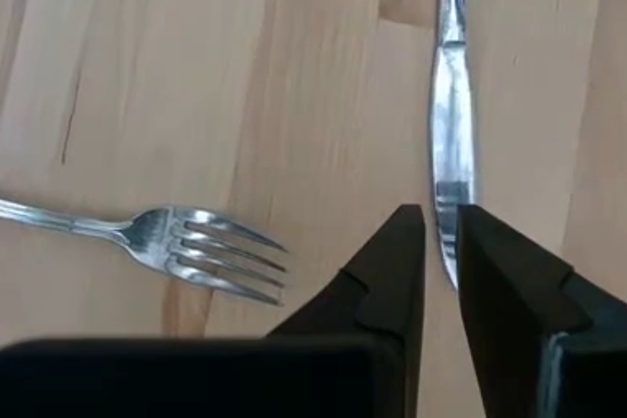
In the left-right direction, the fork located at <173, 236> is displaced from the claw by 10 centimeters to the left.
The z-distance from the camera to the silverware located at <453, 187> is 22 centimeters.
The fingertips would draw level with the fork located at <173, 236> after a forward move of 9 centimeters.
